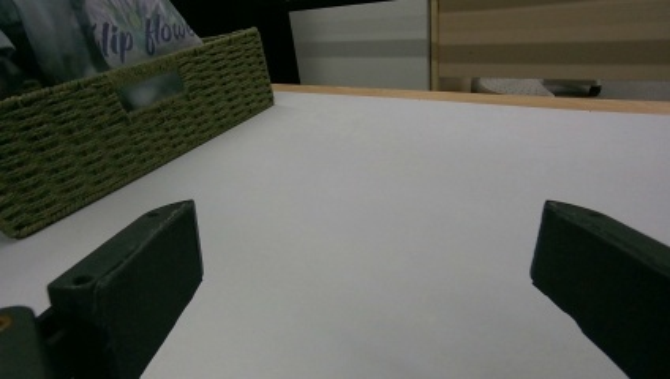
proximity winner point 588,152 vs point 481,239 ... point 481,239
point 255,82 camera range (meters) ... 0.53
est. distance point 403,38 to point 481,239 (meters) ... 1.45
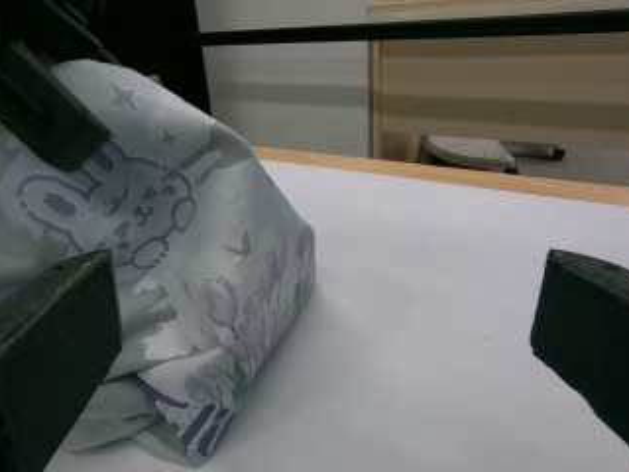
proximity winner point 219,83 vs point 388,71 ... point 388,71
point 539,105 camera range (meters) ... 1.32
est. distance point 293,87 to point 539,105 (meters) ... 0.84
